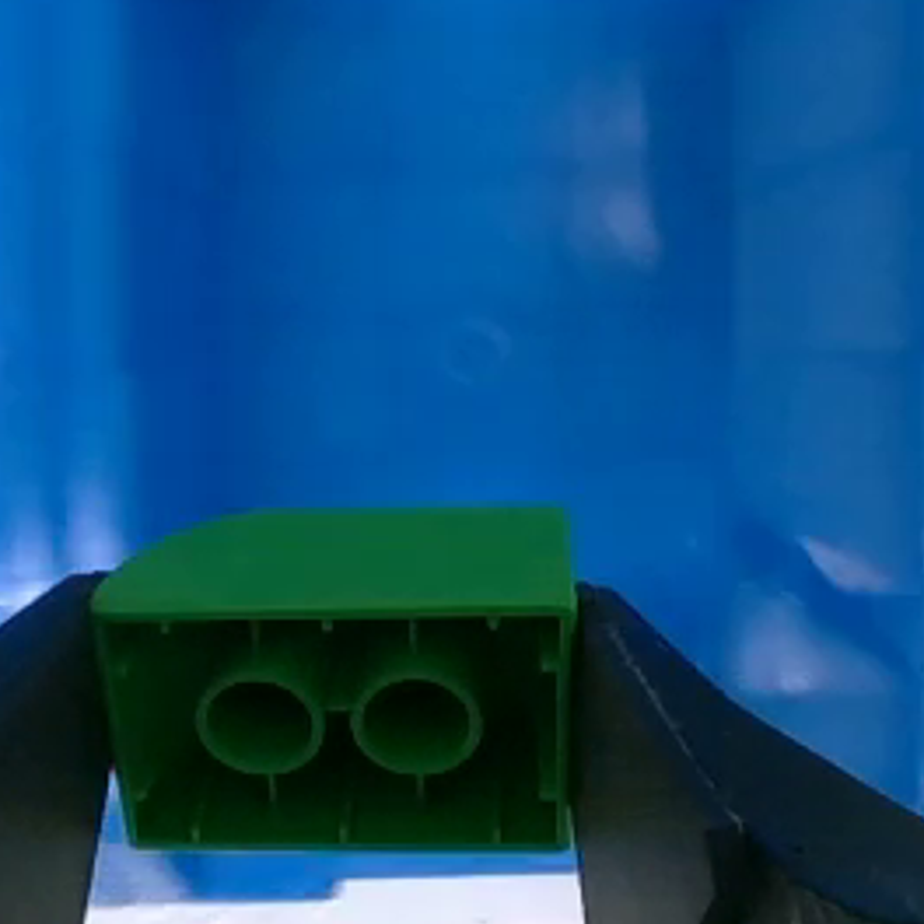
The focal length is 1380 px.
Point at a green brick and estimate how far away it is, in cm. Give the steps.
Position in the image: (327, 677)
Edge pixels: (103, 679), (565, 679)
Size in the image = 565 - 103 = 462 px
Physical size ~ 4.5 cm
Distance from the camera = focal length * physical size / size in the image = 1380 * 4.5 / 462 = 13.4 cm
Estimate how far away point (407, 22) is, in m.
0.32
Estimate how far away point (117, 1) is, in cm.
21.7
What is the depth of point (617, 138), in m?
0.33
